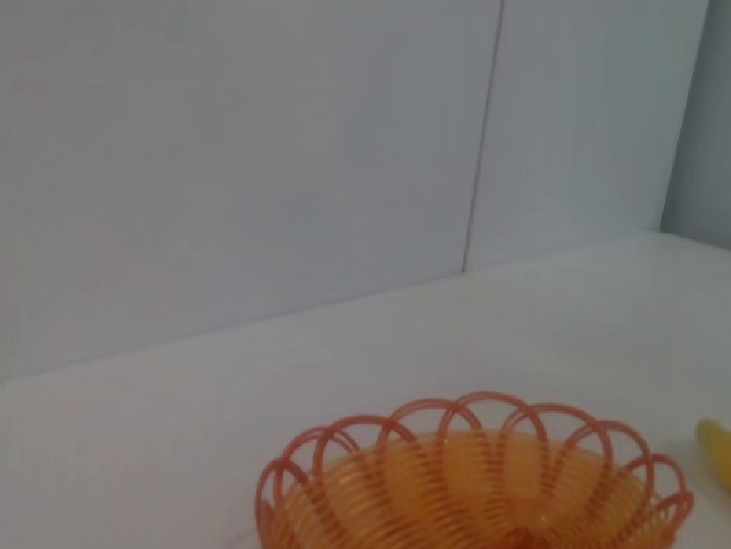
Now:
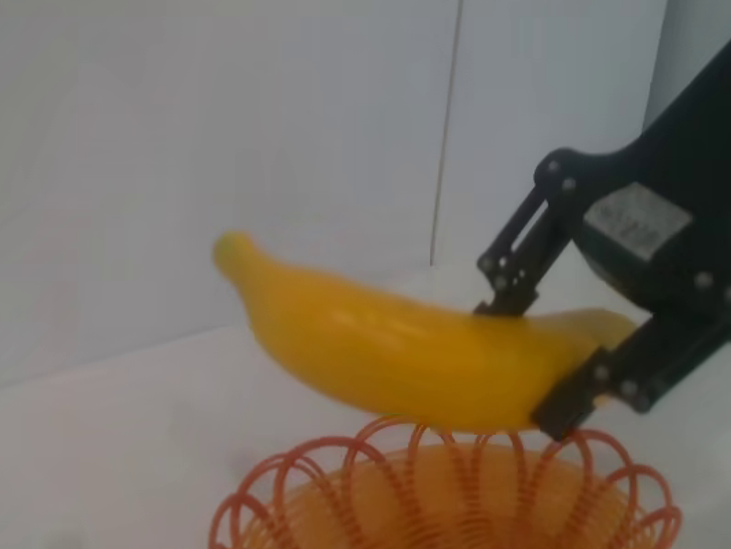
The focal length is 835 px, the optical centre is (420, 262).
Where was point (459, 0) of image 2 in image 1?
[497, 17]
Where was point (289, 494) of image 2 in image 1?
[327, 464]
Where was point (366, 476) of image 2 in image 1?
[398, 454]
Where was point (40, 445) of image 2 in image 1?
[94, 419]
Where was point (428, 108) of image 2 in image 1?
[464, 119]
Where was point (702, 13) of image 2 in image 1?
out of view
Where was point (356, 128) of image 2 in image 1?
[395, 136]
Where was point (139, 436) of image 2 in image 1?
[185, 416]
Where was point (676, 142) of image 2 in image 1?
moved
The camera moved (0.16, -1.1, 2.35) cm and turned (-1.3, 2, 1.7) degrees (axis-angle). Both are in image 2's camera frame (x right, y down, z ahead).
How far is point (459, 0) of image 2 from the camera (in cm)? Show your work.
Match in image 1: (497, 17)
Lens distortion: small
Corrected for the turn = (497, 17) rotated by (1.3, -2, -1.7) degrees = (461, -5)
Shift in y = -5 - 0 = -5 px, too small to triangulate
Estimated depth: about 62.9 cm
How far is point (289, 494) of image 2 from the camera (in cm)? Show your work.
Match in image 1: (327, 464)
Lens distortion: small
Corrected for the turn = (327, 464) rotated by (1.3, -2, -1.7) degrees = (304, 448)
Shift in y = 448 - 494 = -46 px
Pixels from centre = 448 - 262 = 186 px
Depth = (focal length * move down - pixels from centre * move ahead) / shift = (835 * (-1.1) - 186 * 2.35) / (-46) = (-918.5 - 437.1) / (-46) = -1355.6 / (-46) = 29.5 cm
